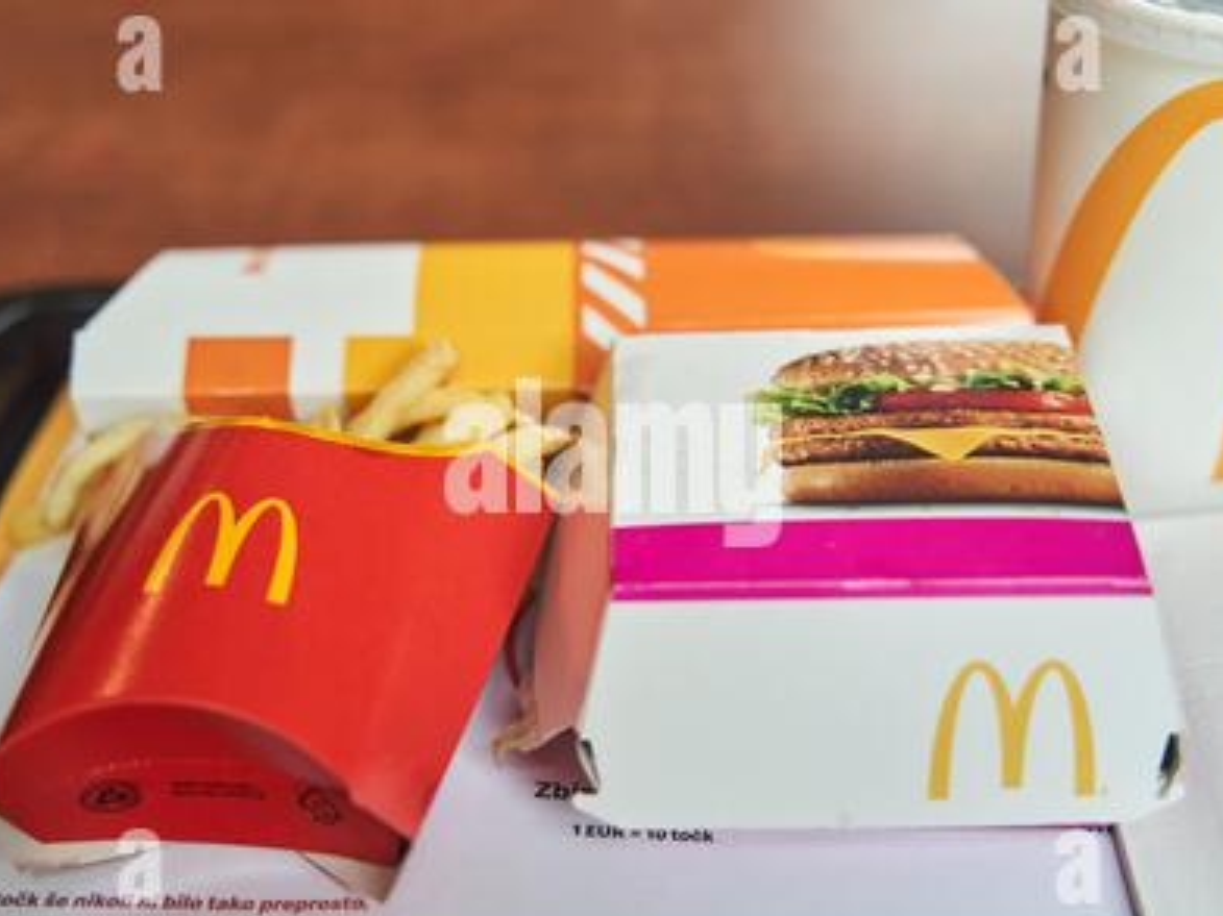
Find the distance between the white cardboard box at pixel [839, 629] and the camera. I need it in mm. It's about 391 mm away.
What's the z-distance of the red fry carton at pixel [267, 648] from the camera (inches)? Maybe 15.3 in.
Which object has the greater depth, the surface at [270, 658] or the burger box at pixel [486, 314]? The burger box at pixel [486, 314] is deeper.
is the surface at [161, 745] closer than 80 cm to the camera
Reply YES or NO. YES
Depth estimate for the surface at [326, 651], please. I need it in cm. Roughly 39.3 cm.
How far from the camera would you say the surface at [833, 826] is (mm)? Looks like 399 mm.
